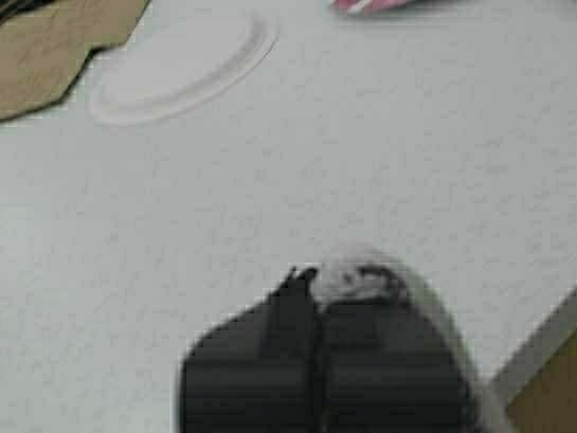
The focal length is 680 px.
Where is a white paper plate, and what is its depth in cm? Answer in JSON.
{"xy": [179, 69], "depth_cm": 69.3}
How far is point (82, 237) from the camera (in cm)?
52.7
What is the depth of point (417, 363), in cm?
10.4
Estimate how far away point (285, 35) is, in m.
0.684
